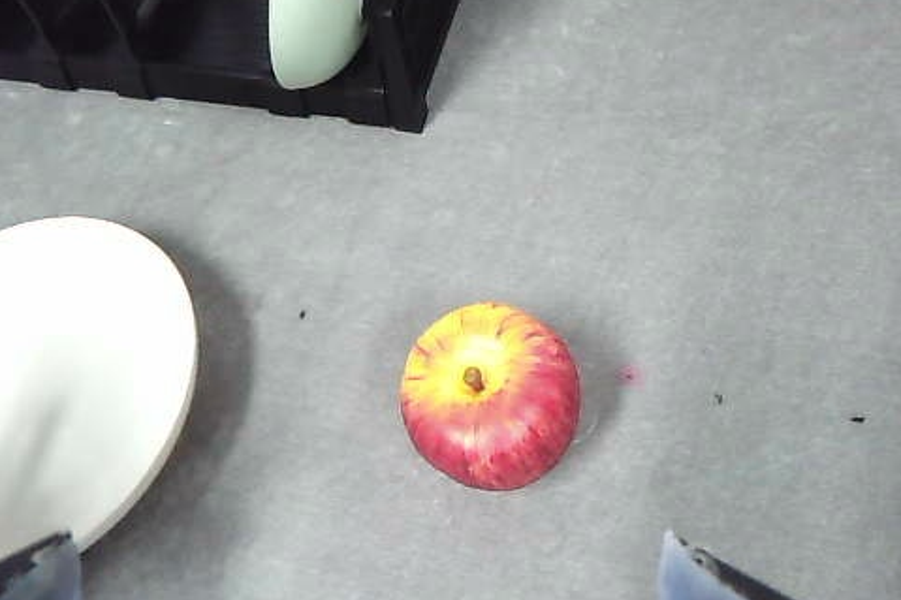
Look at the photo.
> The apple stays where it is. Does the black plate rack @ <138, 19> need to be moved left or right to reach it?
right
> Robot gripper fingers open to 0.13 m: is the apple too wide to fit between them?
No
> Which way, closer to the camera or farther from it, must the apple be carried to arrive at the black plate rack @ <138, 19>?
farther
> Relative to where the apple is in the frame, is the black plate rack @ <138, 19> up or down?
up
